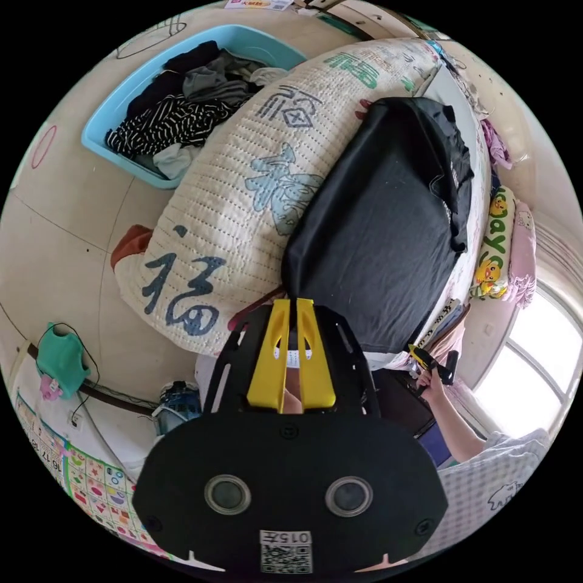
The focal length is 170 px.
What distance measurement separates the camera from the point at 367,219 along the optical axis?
19.7 centimetres

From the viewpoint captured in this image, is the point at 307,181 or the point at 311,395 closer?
the point at 311,395

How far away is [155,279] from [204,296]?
6.2cm

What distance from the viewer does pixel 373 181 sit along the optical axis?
0.580ft

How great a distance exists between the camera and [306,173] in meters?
0.159

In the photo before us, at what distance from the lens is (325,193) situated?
0.548 feet

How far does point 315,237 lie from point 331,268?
1.74 inches

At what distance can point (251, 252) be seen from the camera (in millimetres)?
170

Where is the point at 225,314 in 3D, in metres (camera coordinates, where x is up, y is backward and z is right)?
(-0.018, -0.182, -0.076)

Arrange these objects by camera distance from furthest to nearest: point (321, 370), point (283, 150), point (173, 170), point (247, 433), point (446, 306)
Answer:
point (446, 306)
point (173, 170)
point (283, 150)
point (321, 370)
point (247, 433)

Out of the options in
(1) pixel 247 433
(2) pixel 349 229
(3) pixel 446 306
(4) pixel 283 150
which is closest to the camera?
(1) pixel 247 433

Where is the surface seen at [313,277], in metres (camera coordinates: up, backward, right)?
(0.024, -0.206, 0.025)

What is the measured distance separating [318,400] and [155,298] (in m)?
0.193

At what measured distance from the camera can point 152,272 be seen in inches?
5.88

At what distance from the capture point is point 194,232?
145mm

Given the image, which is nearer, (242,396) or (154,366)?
(242,396)

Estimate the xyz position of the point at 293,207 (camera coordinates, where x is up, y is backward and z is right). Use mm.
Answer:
(98, -170, 1)

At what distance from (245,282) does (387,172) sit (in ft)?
0.787

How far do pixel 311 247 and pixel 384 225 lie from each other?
118mm

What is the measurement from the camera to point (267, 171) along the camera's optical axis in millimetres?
146

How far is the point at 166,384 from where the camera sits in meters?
0.780

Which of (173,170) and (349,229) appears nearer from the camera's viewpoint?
(349,229)

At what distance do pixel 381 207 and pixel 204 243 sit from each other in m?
0.223
